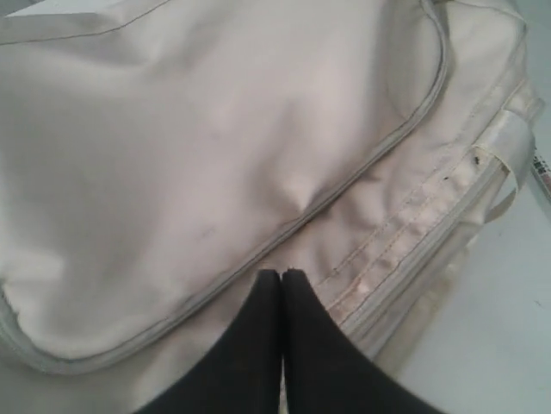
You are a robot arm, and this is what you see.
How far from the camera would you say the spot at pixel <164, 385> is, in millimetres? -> 200 mm.
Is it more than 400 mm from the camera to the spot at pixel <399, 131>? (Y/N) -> N
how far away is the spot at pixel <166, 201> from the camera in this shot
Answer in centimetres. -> It's about 25.2 cm away.
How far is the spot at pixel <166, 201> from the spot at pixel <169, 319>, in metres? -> Around 0.072 m.
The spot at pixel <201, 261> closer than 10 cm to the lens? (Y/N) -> N
